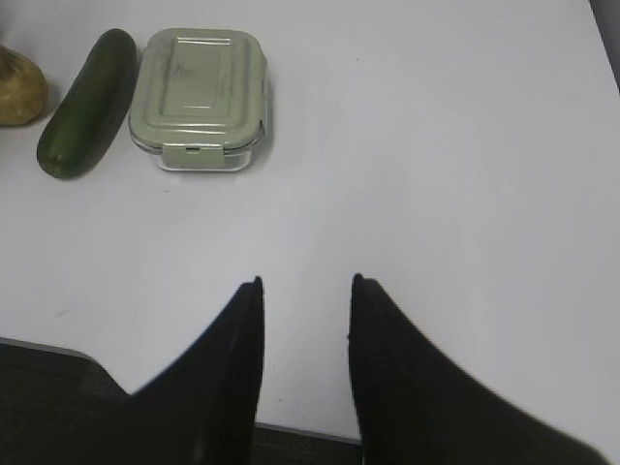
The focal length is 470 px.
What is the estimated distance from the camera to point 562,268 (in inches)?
15.13

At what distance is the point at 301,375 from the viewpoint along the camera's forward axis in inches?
12.72

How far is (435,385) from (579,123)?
48.9cm

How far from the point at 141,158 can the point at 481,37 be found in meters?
0.397

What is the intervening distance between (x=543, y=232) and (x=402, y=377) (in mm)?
371

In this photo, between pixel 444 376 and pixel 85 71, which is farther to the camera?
pixel 85 71

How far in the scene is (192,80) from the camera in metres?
0.389

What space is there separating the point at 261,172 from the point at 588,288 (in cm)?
28.1

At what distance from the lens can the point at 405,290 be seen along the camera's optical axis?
1.193 ft

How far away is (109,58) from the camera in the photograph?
42.3 cm

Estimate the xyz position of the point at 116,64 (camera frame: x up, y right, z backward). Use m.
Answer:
(0.134, -0.174, -0.426)

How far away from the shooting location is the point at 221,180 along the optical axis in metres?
0.408

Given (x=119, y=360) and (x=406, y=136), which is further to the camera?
(x=406, y=136)

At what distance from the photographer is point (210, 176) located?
410mm

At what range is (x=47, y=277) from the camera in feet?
1.144

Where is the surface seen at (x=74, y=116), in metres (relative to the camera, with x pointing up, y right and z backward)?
(0.078, -0.190, -0.382)

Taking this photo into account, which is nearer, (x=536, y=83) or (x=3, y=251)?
(x=3, y=251)

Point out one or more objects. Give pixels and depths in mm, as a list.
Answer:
- pear [19, 87]: 394 mm
- lunch box [198, 96]: 380 mm
